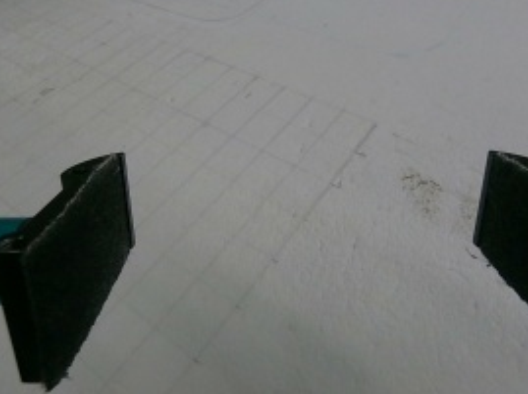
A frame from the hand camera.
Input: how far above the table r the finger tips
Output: about 2.7 inches
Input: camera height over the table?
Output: about 6.2 inches
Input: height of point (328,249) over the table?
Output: about 0.0 inches
